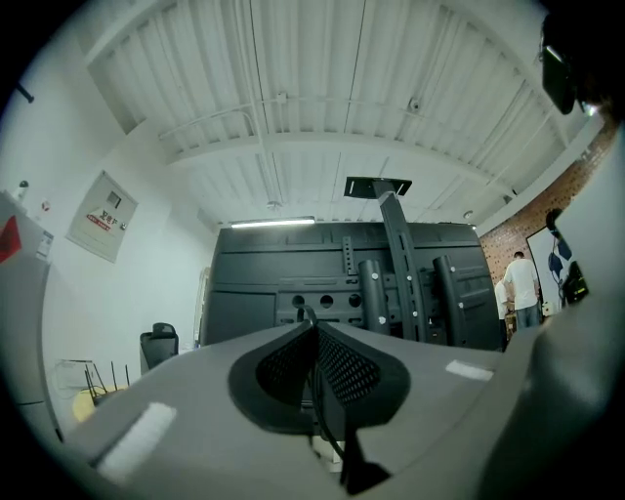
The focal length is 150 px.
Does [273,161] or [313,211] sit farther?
[313,211]

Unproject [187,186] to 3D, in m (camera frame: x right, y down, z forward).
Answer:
(-1.762, -0.909, 1.613)

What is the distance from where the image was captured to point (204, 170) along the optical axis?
4.766ft

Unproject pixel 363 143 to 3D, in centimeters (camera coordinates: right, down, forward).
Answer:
(47.9, -100.9, 116.3)

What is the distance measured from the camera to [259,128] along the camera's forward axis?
0.923 m

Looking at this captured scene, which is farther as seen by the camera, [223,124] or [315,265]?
[223,124]

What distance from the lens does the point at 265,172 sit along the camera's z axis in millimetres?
1597

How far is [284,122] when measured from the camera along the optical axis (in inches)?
42.96

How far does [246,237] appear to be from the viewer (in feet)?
1.736

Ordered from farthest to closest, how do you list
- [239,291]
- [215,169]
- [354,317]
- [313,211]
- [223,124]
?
[313,211] → [215,169] → [223,124] → [239,291] → [354,317]

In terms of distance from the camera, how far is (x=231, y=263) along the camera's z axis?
0.477 meters

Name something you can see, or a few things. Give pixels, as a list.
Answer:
- screen (274, 284)

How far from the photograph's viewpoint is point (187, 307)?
1669 millimetres

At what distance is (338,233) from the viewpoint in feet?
1.679

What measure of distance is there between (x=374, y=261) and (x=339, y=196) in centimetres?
192.2

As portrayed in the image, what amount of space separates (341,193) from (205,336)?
2089 mm

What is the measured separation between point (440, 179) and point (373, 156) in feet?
3.669

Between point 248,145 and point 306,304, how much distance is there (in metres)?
1.471
